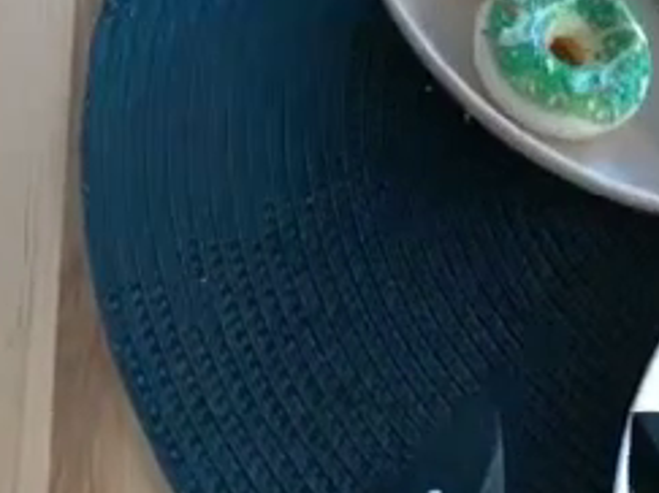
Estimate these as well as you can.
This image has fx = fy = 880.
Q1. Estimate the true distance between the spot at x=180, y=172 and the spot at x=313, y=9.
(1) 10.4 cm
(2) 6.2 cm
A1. 2

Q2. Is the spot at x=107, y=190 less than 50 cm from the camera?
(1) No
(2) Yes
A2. 2

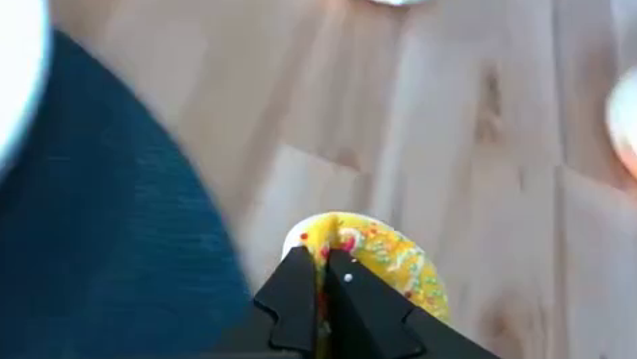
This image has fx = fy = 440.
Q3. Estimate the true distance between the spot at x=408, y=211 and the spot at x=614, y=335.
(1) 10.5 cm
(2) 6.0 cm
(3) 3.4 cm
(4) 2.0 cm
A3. 1

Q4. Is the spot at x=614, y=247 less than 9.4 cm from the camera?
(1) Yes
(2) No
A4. 2

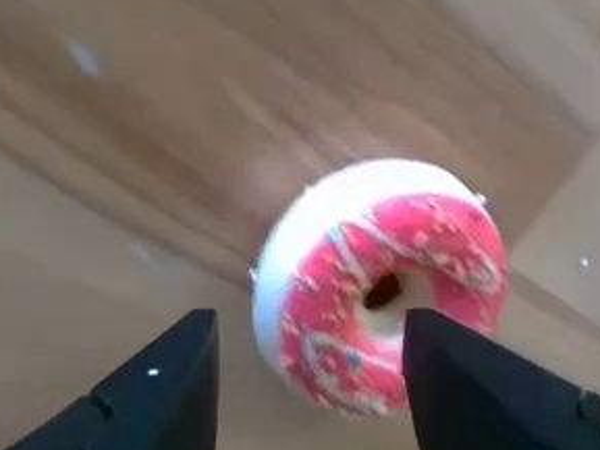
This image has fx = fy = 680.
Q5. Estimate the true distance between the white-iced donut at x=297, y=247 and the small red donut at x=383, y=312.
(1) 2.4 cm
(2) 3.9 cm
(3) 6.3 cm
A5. 1

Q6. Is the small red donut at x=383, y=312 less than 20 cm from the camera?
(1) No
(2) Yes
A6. 2

